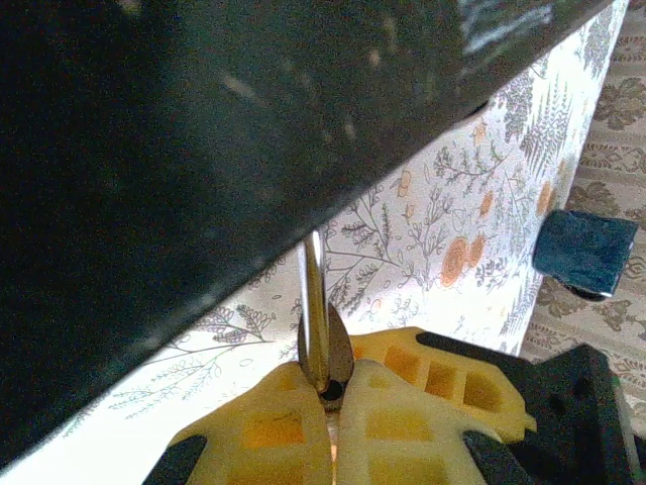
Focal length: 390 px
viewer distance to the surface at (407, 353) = 4.7 in.
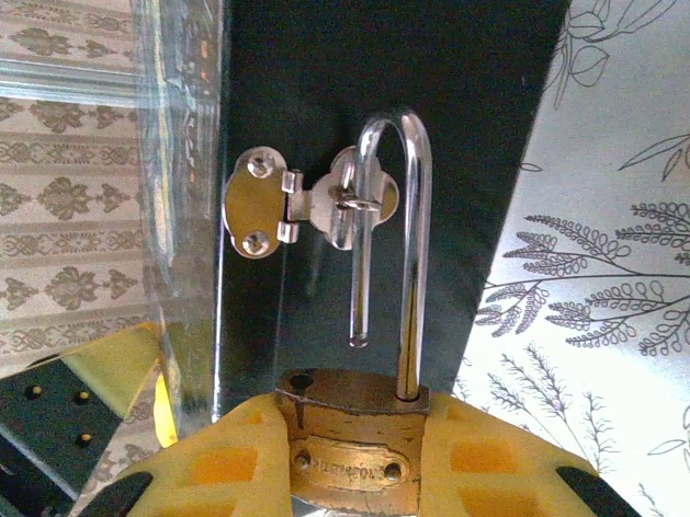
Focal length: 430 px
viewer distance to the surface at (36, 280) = 25.5 in.
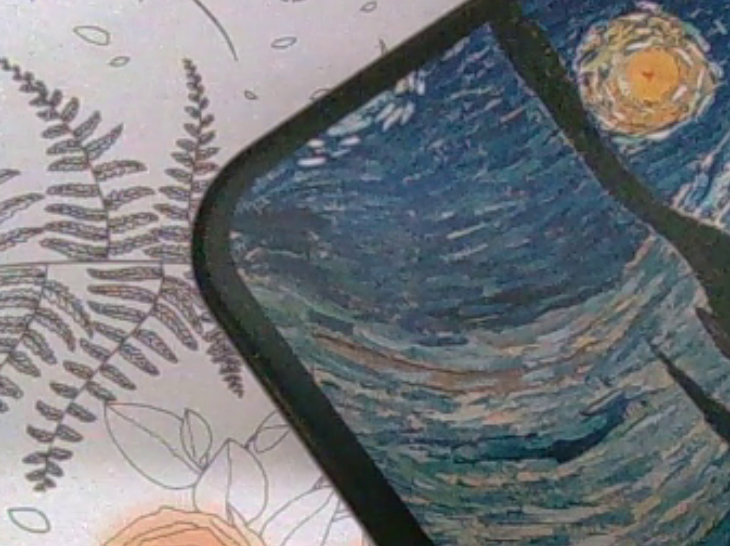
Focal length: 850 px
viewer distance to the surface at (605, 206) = 4.1 in.
